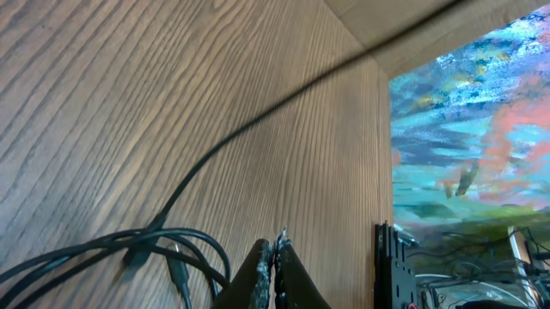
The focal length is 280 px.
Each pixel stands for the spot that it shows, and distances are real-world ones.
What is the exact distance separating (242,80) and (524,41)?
61.6 cm

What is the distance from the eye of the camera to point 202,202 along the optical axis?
259 mm

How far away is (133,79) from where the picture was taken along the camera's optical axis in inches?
9.80

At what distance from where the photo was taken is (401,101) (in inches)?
30.48

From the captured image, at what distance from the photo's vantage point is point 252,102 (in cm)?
34.1

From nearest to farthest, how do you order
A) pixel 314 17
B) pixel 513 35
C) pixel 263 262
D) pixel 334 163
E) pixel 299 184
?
pixel 263 262, pixel 299 184, pixel 334 163, pixel 314 17, pixel 513 35

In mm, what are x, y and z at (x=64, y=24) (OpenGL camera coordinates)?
(-171, 106, -223)

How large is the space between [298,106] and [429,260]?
139.8cm

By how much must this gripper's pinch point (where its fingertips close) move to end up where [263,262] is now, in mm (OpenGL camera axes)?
(-2, 5, 21)

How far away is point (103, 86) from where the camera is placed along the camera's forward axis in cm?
23.0

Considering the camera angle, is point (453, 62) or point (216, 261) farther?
point (453, 62)

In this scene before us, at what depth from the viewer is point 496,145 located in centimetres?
84.1

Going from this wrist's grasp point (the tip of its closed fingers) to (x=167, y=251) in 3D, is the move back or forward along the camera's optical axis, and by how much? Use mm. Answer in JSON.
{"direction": "forward", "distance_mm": 122}

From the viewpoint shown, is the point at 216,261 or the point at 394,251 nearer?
the point at 216,261

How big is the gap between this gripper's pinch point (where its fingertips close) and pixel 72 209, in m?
0.170

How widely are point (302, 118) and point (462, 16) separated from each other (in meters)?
0.430

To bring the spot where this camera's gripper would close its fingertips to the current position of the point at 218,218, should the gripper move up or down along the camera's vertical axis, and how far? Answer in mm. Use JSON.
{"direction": "down", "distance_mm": 27}

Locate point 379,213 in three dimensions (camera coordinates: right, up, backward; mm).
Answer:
(173, -98, -467)

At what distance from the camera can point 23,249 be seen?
0.170 m

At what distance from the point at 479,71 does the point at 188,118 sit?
0.694m

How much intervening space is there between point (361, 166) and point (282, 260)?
42.0cm

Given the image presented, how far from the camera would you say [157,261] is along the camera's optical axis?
0.717ft

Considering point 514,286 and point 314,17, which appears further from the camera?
point 514,286

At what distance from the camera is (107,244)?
197 mm

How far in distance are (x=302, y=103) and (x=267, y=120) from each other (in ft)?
0.283

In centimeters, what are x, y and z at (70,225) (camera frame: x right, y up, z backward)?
(-14.0, -4.8, -18.9)

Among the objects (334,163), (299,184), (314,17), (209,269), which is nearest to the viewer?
(209,269)
